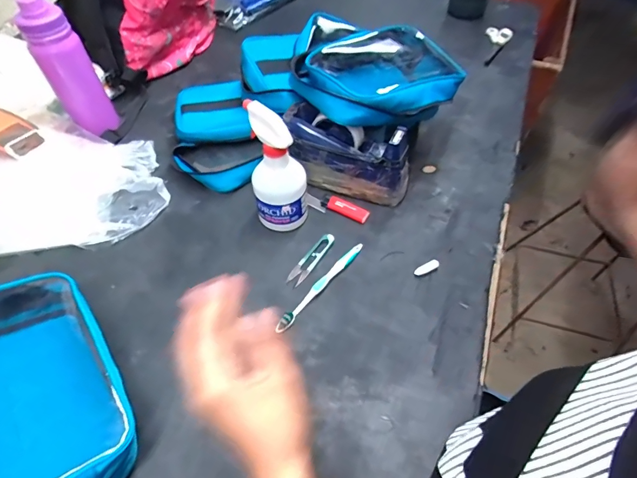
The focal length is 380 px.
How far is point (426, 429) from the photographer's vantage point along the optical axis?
1.421 ft

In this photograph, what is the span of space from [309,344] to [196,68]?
699 mm

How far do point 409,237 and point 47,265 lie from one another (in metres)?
0.54

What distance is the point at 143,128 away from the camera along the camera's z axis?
75.2 cm

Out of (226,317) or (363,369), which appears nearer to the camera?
(226,317)

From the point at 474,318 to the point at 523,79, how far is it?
60.1 cm

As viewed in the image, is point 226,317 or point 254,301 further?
point 254,301

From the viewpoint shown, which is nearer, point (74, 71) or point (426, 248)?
point (426, 248)

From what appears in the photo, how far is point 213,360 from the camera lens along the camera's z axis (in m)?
0.26

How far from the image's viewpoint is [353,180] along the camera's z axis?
616mm

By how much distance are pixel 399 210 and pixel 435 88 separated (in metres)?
0.19

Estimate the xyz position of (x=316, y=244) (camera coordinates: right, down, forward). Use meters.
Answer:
(-0.003, 0.009, 0.582)

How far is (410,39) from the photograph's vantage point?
69.0 centimetres

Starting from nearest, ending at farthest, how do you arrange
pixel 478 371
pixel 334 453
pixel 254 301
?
pixel 334 453, pixel 478 371, pixel 254 301

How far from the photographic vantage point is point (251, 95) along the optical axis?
0.69m

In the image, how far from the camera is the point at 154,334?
50.1cm

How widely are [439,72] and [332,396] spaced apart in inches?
19.99

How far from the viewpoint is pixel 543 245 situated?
5.291 feet

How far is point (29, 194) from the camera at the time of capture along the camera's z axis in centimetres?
59.7

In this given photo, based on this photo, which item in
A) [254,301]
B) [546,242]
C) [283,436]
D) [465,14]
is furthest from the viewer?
[546,242]

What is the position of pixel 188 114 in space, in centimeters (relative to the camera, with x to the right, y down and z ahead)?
(-23.9, -22.9, 71.0)

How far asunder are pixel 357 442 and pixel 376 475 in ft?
0.12

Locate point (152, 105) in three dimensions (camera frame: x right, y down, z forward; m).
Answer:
(-0.347, -0.279, 0.803)
